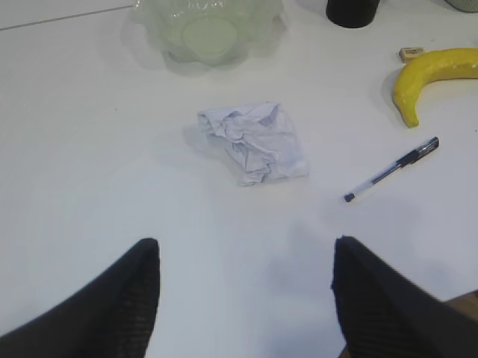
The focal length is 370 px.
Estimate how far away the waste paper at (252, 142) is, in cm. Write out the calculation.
Real span ≈ 9.2 cm
Edges: (246, 105), (259, 183)
Span in the image = sqrt((259 - 246)^2 + (183 - 105)^2) = 79 px
Depth = focal length * real span / span in the image = 370 * 9.2 / 79 = 43.1 cm
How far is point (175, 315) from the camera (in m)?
0.360
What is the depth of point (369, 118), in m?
0.489
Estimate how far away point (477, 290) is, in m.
0.373
